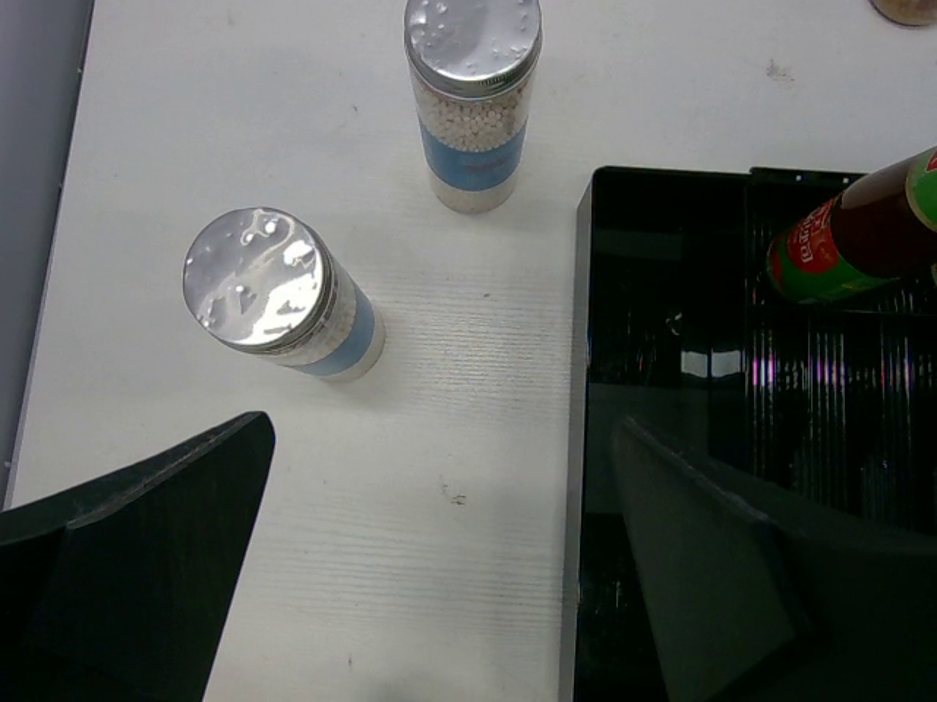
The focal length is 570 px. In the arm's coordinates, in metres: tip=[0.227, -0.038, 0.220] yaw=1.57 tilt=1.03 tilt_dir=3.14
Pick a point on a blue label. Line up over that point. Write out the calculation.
Blue label: pixel (463, 168)
Going straight down, the gripper lands at: (457, 435)
Offset right in the picture ≈ 0.004 m
Offset up in the picture ≈ 0.142 m
Picture right, in the arm's axes = (cos(yaw), sin(yaw)) = (cos(1.57), sin(1.57)) = (0.001, 1.000)
Picture up, in the arm's axes = (-sin(yaw), cos(yaw)) = (-1.000, 0.001)
Move = offset right * picture right + offset up * picture up = 0.004 * (0.001, 1.000) + 0.142 * (-1.000, 0.001) = (-0.142, 0.004) m
Goal = tip + move = (0.227, -0.038) + (-0.142, 0.004) = (0.085, -0.034) m
Length of the move = sqrt((-0.142)^2 + 0.004^2) = 0.142 m
Lined up to begin with (within 0.02 m)? 0.142 >= 0.02, so no
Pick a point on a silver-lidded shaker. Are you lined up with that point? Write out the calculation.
Silver-lidded shaker: pixel (473, 50)
Going straight down, the gripper lands at: (457, 435)
Offset right in the picture ≈ 0.009 m
Offset up in the picture ≈ 0.153 m
Picture right, in the arm's axes = (cos(yaw), sin(yaw)) = (cos(1.57), sin(1.57)) = (0.001, 1.000)
Picture up, in the arm's axes = (-sin(yaw), cos(yaw)) = (-1.000, 0.001)
Move = offset right * picture right + offset up * picture up = 0.009 * (0.001, 1.000) + 0.153 * (-1.000, 0.001) = (-0.153, 0.009) m
Goal = tip + move = (0.227, -0.038) + (-0.153, 0.009) = (0.074, -0.029) m
Length of the move = sqrt((-0.153)^2 + 0.009^2) = 0.153 m
Lined up (within 0.02 m)? 0.153 >= 0.02, so no
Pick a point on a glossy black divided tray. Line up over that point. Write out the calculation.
Glossy black divided tray: pixel (811, 398)
Going straight down, the gripper lands at: (457, 435)
Offset right in the picture ≈ 0.219 m
Offset up in the picture ≈ 0.022 m
Picture right, in the arm's axes = (cos(yaw), sin(yaw)) = (cos(1.57), sin(1.57)) = (0.001, 1.000)
Picture up, in the arm's axes = (-sin(yaw), cos(yaw)) = (-1.000, 0.001)
Move = offset right * picture right + offset up * picture up = 0.219 * (0.001, 1.000) + 0.022 * (-1.000, 0.001) = (-0.022, 0.219) m
Goal = tip + move = (0.227, -0.038) + (-0.022, 0.219) = (0.205, 0.181) m
Length of the move = sqrt((-0.022)^2 + 0.219^2) = 0.220 m
Lined up to begin with (within 0.02 m)? 0.220 >= 0.02, so no
